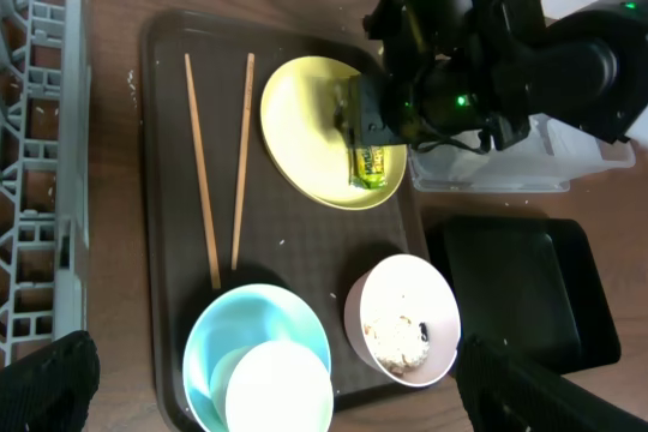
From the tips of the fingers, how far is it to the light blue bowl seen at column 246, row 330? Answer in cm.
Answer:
25.3 cm
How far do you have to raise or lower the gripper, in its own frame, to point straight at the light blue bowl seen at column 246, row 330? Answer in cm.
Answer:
down 16.5 cm
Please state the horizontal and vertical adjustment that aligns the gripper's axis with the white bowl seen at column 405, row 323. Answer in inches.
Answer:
right 5.3 in, down 7.9 in
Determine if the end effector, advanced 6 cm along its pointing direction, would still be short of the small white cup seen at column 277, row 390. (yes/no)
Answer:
yes
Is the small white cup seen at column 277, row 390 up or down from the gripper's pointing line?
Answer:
down
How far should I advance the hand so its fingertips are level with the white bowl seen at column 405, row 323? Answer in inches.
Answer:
9.4 in
